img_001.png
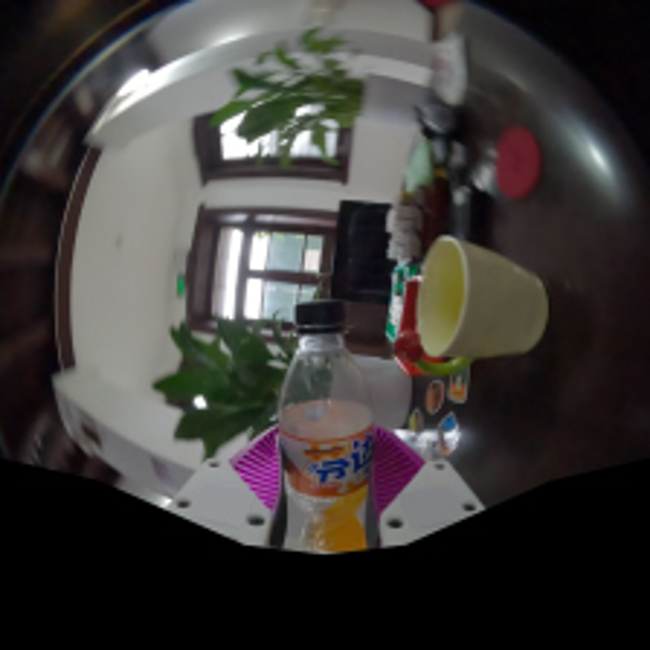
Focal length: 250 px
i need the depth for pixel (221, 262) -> 3.52 metres.
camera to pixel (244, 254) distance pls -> 3.47 metres.
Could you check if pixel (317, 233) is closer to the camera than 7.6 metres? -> Yes.
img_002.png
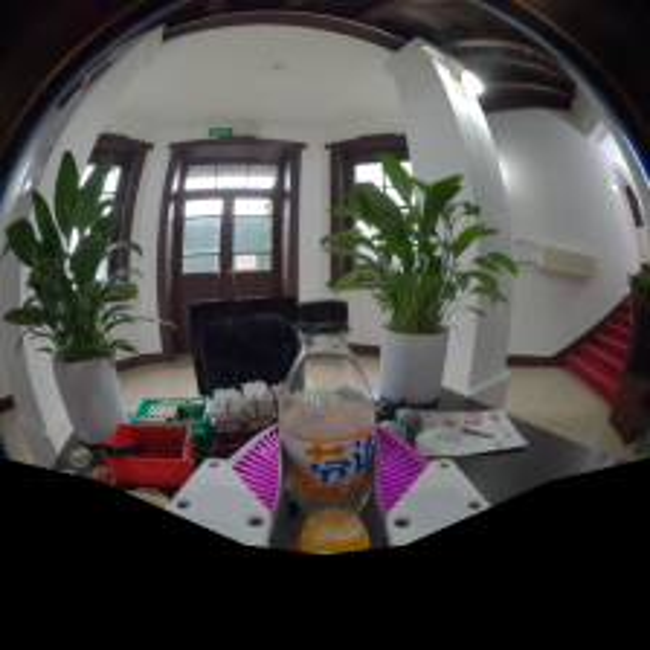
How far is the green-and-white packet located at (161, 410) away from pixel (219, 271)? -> 3.23 metres.
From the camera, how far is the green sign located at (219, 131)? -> 2.52 metres.
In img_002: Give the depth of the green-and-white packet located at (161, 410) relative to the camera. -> 0.31 metres.
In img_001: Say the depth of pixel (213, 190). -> 3.06 metres.
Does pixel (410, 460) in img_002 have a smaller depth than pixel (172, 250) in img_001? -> Yes.
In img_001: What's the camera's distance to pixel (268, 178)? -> 2.95 metres.
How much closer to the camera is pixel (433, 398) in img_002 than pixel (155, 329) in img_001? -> 2.54 metres.
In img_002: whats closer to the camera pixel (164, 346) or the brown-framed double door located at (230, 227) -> Pixel (164, 346).
